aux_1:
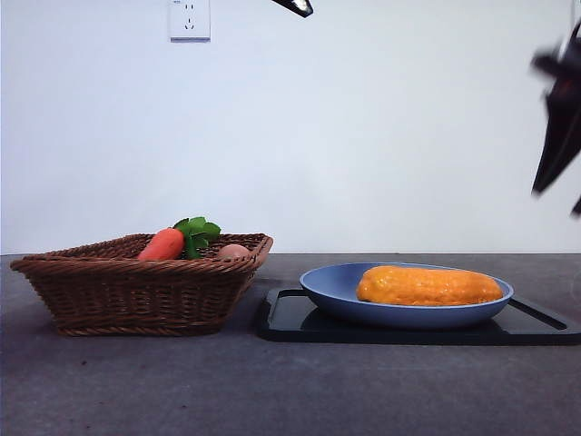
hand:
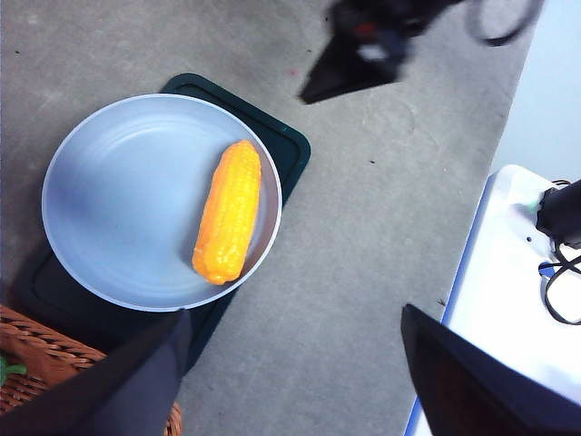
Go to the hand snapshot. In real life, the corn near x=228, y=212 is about 139 millimetres long.
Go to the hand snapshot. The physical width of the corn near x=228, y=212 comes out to 48 millimetres.
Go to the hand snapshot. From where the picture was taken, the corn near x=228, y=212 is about 360 millimetres away.
